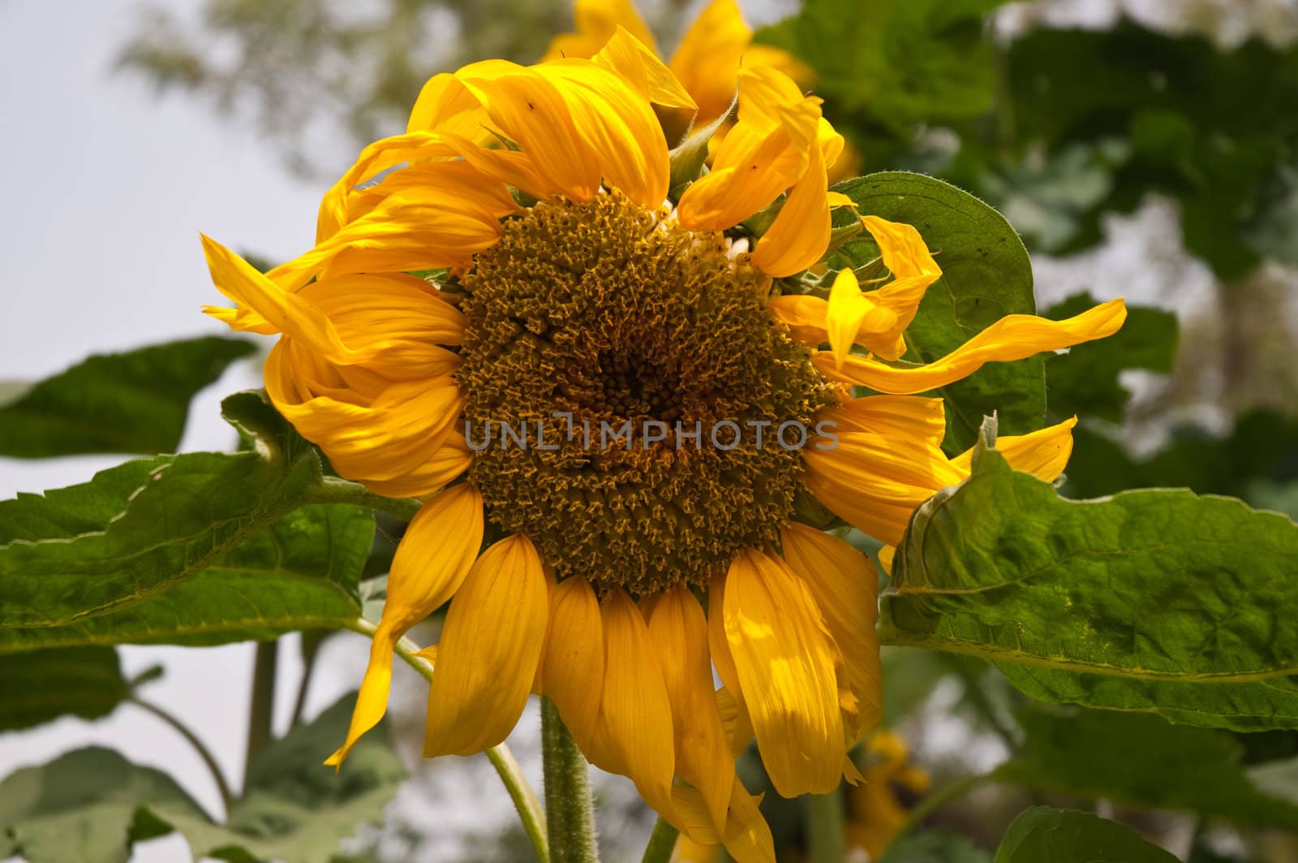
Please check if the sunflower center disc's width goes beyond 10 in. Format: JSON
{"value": false}
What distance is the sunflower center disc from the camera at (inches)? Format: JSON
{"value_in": 20.4}
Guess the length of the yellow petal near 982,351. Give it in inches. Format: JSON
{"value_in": 3.2}
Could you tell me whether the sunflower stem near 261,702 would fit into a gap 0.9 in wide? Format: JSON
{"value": true}
